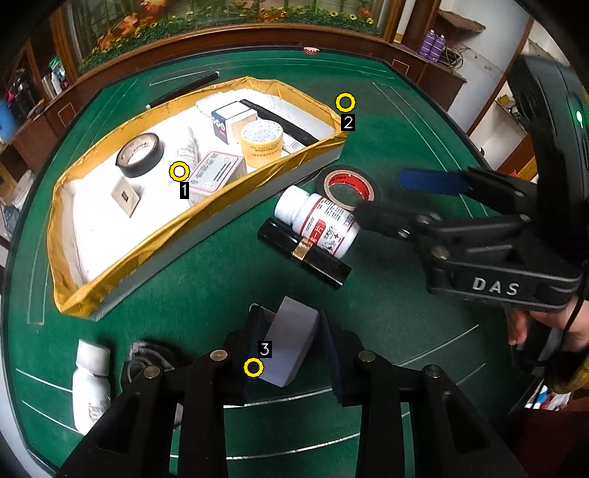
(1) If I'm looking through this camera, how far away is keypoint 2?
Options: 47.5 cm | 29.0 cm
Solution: 29.0 cm
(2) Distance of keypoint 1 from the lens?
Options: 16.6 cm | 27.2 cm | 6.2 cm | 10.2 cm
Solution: 16.6 cm
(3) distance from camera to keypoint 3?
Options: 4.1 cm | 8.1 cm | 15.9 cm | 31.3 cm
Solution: 8.1 cm
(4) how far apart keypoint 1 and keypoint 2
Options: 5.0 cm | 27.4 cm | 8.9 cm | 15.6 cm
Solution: 27.4 cm
